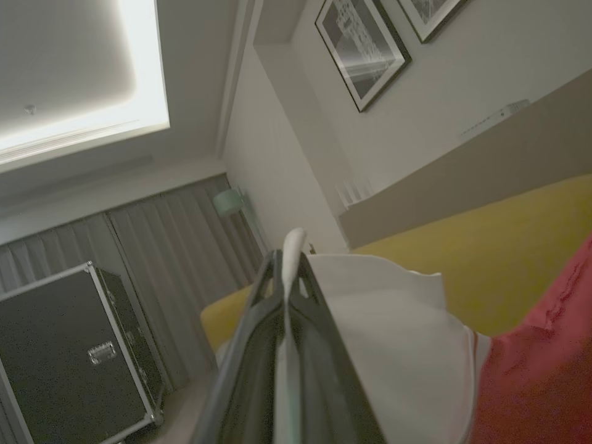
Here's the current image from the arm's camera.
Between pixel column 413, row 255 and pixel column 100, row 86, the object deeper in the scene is pixel column 100, row 86.
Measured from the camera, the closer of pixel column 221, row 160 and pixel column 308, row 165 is pixel column 308, row 165.
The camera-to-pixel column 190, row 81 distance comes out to 8 ft.
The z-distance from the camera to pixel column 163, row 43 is 6 ft.
